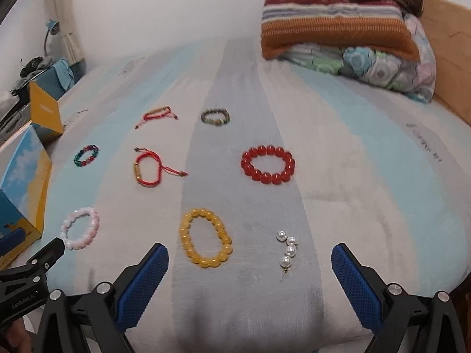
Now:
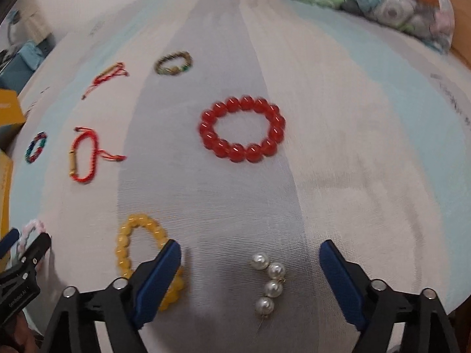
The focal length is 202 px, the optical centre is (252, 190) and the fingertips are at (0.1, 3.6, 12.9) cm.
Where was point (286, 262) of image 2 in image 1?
[298, 238]
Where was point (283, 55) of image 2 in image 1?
[293, 118]
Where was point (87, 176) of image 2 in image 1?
[154, 182]
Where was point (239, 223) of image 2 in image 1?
[267, 216]
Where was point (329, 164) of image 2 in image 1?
[323, 187]
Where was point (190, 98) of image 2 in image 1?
[232, 143]
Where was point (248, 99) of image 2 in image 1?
[272, 147]
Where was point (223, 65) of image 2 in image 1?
[253, 123]
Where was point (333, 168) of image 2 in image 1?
[325, 190]
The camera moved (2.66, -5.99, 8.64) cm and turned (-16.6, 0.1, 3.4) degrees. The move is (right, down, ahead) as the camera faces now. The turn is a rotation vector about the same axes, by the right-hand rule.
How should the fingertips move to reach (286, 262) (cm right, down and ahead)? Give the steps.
Same point in image 1: (298, 238)
Lens distortion: small
With the camera's turn undone = (298, 238) rotated by (16.6, -0.1, -3.4) degrees = (298, 176)
Parallax in y = 176 - 262 = -86 px
Pixels from centre = 176 - 190 = -14 px
Depth = (focal length * move down - pixels from centre * move ahead) / parallax = (202 * (-5.99) - (-14) * 8.64) / (-86) = (-1209.98 - (-120.96)) / (-86) = -1089.02 / (-86) = 12.7 cm
Right of the camera ~ 2.3 cm
Down from the camera ~ 4.8 cm
From the fingertips = (right, down, depth) - fingertips = (2.3, 4.8, 12.7) - (0.1, 3.6, 12.9) = (2.2, 1.2, -0.2) cm
If I closed now, would that point be between the fingertips? maybe
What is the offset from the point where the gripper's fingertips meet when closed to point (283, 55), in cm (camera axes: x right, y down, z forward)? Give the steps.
Same point in image 1: (293, 118)
Lens distortion: too large to triangulate
Estimated depth ~ 22.6 cm
Right of the camera ~ 4.3 cm
Down from the camera ~ -18.2 cm
From the fingertips = (right, down, depth) - fingertips = (4.3, -18.2, 22.6) - (0.1, 3.6, 12.9) = (4.2, -21.8, 9.7) cm
If I closed now, would that point be between the fingertips? no
